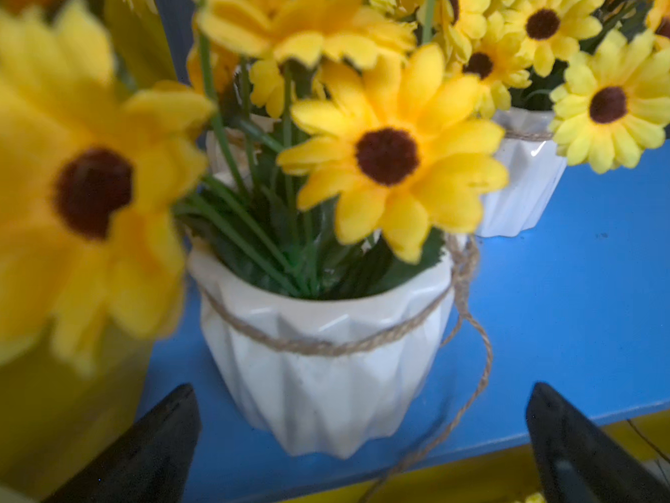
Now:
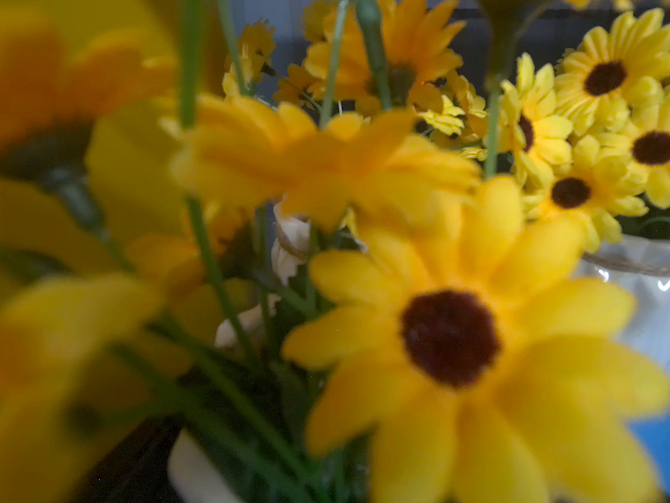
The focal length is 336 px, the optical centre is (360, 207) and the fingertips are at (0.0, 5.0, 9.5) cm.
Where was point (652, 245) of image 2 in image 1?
[530, 115]
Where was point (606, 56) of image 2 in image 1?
out of view
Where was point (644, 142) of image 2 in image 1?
[535, 19]
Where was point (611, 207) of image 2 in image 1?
[506, 80]
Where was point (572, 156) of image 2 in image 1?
[486, 31]
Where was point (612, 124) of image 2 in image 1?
out of view
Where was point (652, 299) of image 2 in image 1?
[526, 160]
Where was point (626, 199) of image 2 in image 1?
[517, 73]
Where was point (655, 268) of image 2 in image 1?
[530, 134]
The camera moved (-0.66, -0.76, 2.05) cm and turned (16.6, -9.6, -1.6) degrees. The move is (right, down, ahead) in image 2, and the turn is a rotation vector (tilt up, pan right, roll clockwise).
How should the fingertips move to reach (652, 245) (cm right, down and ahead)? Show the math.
Same point in image 1: (530, 115)
Lens distortion: small
Corrected for the turn = (530, 115) rotated by (-16.6, 9.6, 1.6) degrees = (602, 216)
Parallax in x = 602 − 652 = -50 px
Pixels from centre = 602 − 360 = 242 px
Depth = (focal length × move right − pixels from centre × move ahead) ÷ parallax = (336 × (-0.66) − 242 × 2.05) ÷ (-50) = (-221.76 − 496.1) ÷ (-50) = -717.86 ÷ (-50) = 14.4 cm
Right of the camera = (x − centre x) × depth ÷ focal length = (652 − 360) × 14.4 ÷ 336 = 12.5 cm
Down from the camera = (y − centre y) × depth ÷ focal length = (245 − 207) × 14.4 ÷ 336 = 1.6 cm
Offset = (right, down, depth) − fingertips = (12.5, 1.6, 14.4) − (0.0, 5.0, 9.5) = (12.5, -3.4, 4.9) cm
Between the fingers? no
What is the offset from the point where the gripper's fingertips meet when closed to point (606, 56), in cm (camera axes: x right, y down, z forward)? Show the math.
Same point in image 1: out of view, so can't triangulate
Depth ≈ 12.0 cm
Right of the camera ≈ 8.8 cm
Down from the camera ≈ -5.1 cm
Offset = (right, down, depth) − fingertips = (8.8, -5.1, 12.0) − (0.0, 5.0, 9.5) = (8.8, -10.1, 2.5) cm
Between the fingers? no
